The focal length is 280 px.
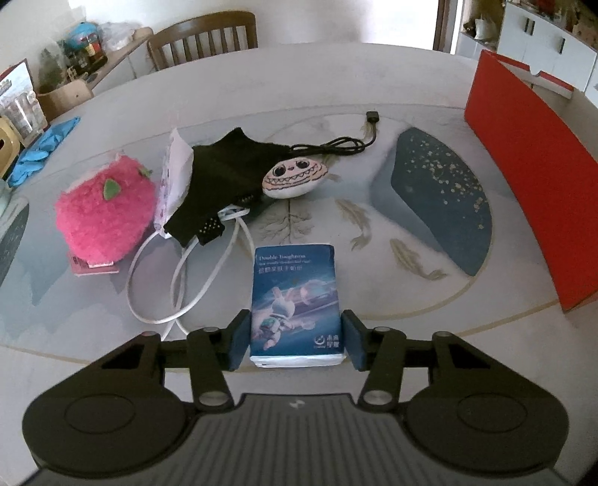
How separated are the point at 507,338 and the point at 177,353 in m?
0.211

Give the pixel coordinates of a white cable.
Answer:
[208, 283]

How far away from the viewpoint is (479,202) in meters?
0.222

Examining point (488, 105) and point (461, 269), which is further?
point (488, 105)

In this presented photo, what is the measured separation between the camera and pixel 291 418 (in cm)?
5.3

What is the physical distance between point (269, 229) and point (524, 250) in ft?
0.749

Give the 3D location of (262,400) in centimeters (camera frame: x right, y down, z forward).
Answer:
(-0.8, 3.6, 5.9)

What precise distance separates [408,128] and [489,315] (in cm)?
22.3

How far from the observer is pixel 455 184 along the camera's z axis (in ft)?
0.768

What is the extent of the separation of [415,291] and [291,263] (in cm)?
9.4

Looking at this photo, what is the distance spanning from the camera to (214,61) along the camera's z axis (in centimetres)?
45.3

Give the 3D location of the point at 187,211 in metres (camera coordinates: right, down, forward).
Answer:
(-0.078, -0.026, 0.186)

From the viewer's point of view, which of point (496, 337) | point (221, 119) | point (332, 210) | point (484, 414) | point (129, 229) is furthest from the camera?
point (221, 119)

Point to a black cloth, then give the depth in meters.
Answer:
(227, 175), 0.214 meters

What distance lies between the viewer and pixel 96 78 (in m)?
0.522

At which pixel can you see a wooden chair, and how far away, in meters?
(209, 41), 0.865 meters

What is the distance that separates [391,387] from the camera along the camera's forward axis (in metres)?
0.063

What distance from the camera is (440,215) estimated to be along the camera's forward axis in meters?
0.216

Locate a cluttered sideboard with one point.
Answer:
(82,49)

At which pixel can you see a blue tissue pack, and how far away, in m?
(295, 299), 0.140 m

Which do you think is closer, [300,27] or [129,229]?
[129,229]

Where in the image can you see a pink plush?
(105, 217)

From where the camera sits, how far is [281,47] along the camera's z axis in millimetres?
461
